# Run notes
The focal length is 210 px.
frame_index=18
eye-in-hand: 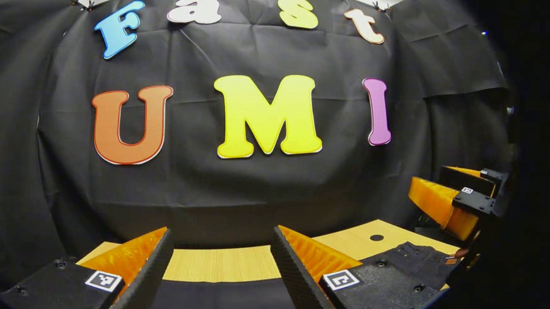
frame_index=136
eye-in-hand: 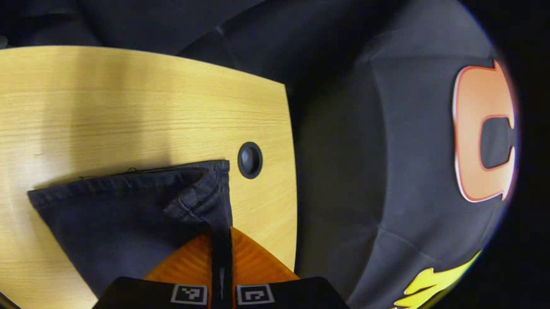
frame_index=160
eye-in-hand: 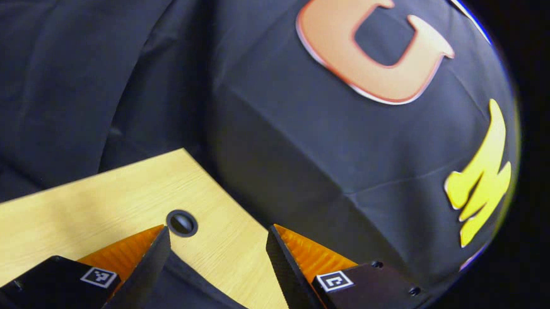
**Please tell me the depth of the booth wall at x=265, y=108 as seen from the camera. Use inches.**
It's roughly 14.1 inches from the lens.

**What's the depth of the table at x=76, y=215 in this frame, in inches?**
Maybe 6.3 inches.

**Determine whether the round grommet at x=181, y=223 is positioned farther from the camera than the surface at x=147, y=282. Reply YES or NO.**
YES

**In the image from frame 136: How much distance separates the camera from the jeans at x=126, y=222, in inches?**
5.0 inches or so.

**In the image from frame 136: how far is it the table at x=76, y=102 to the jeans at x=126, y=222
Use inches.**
That's roughly 4.9 inches.

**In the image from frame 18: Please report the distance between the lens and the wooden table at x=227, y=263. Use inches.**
Maybe 17.5 inches.

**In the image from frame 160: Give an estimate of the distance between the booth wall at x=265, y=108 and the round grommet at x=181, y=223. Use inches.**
approx 10.8 inches

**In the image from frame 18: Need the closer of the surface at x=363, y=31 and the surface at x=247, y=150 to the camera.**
The surface at x=247, y=150 is the nearer one.

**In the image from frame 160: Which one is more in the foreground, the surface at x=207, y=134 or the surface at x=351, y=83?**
It looks like the surface at x=351, y=83 is nearer.

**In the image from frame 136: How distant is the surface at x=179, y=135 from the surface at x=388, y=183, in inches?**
Looks like 12.5 inches.

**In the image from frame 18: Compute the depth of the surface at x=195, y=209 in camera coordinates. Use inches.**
The surface at x=195, y=209 sits about 19.5 inches away.

